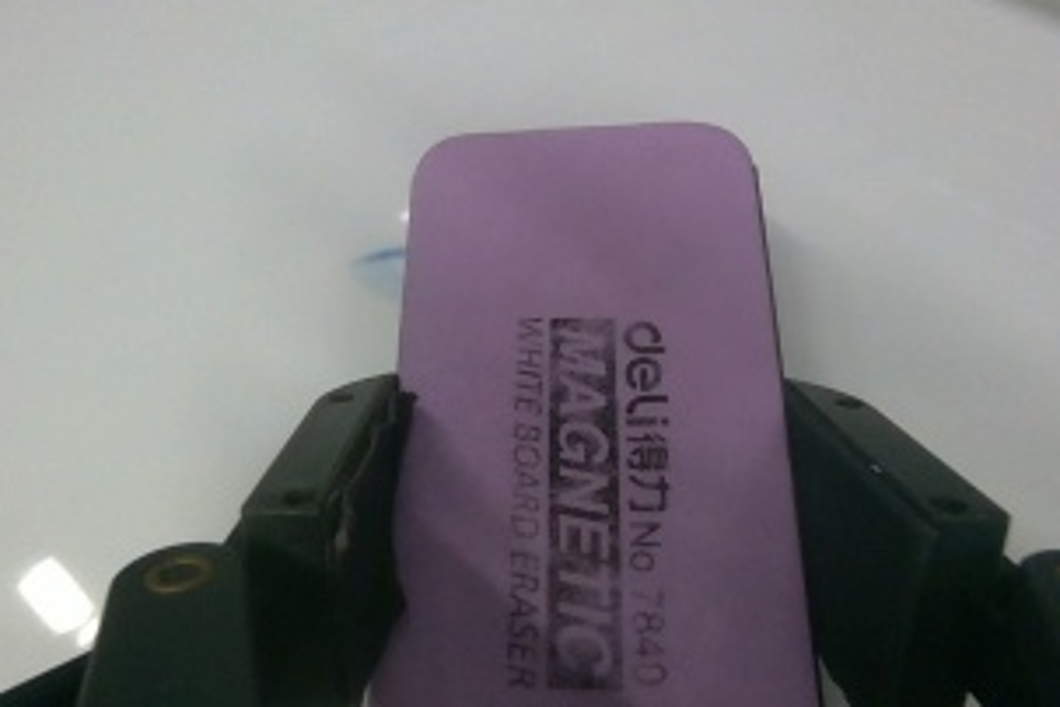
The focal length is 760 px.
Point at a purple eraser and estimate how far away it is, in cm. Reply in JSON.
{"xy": [596, 687], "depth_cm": 7.9}
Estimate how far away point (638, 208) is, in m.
0.10
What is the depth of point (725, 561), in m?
0.08
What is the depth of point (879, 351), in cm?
12.7
